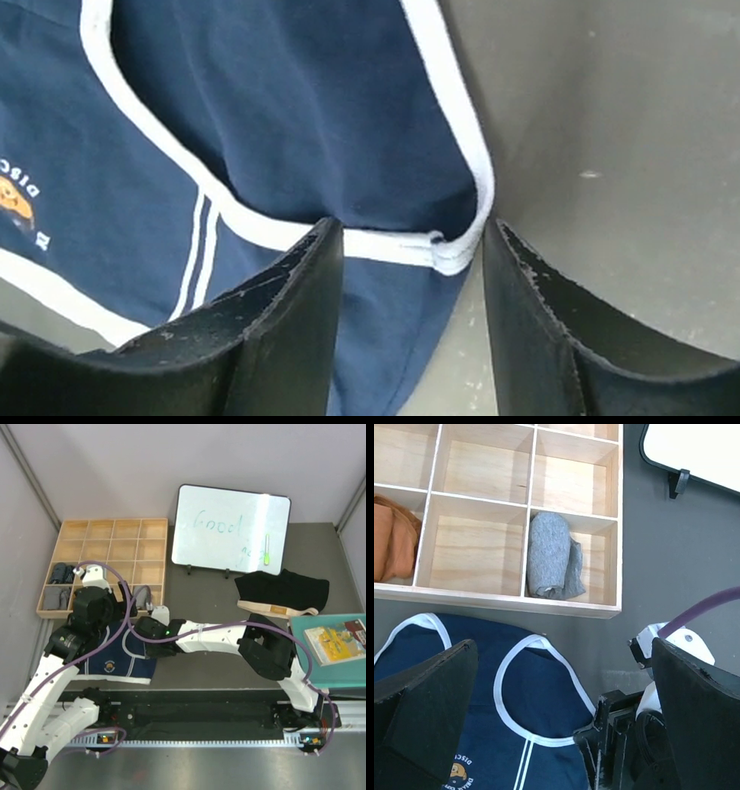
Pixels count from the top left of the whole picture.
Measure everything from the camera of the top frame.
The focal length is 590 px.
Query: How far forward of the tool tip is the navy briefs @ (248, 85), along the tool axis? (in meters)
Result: 0.030
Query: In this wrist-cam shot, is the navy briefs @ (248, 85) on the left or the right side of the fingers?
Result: left
